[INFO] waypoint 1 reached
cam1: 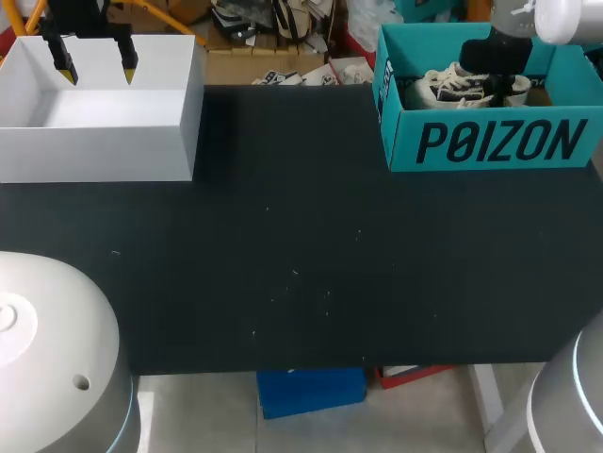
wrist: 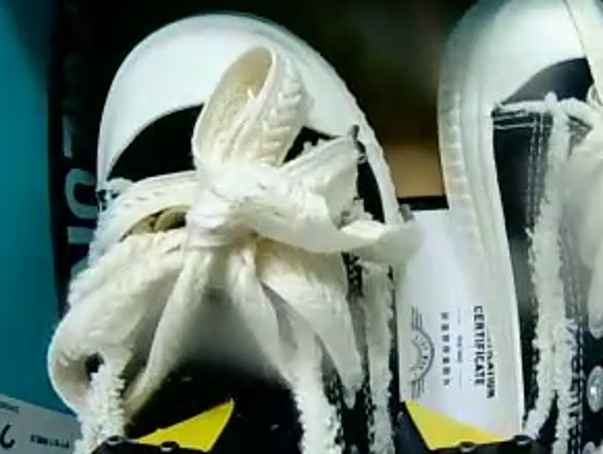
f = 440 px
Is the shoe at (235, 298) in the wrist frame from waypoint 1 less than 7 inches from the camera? yes
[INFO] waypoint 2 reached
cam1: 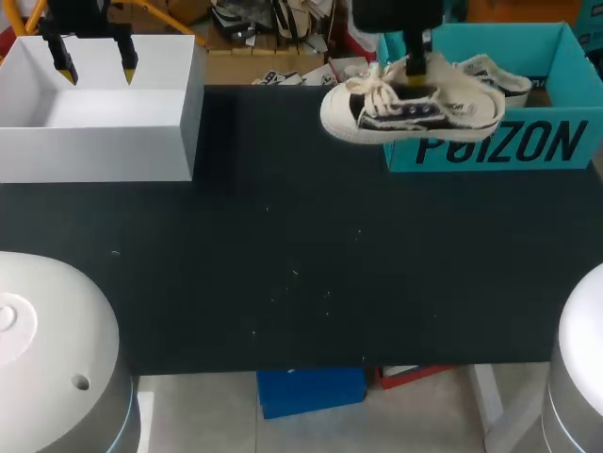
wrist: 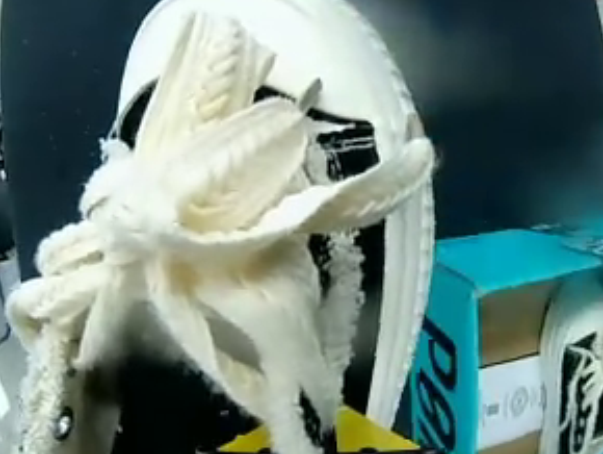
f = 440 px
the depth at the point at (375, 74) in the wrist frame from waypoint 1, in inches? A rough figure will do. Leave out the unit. 7
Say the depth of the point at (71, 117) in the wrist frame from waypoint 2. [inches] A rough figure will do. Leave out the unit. 15
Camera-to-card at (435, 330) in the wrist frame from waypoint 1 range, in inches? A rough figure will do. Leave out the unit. 6
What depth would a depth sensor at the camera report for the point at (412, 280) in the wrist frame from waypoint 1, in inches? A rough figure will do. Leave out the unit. 7
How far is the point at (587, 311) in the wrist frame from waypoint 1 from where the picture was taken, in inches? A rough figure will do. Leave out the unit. 4
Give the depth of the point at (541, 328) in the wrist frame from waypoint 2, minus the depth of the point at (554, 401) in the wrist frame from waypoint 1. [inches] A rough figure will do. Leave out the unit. 13
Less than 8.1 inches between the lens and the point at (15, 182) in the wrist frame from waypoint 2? no
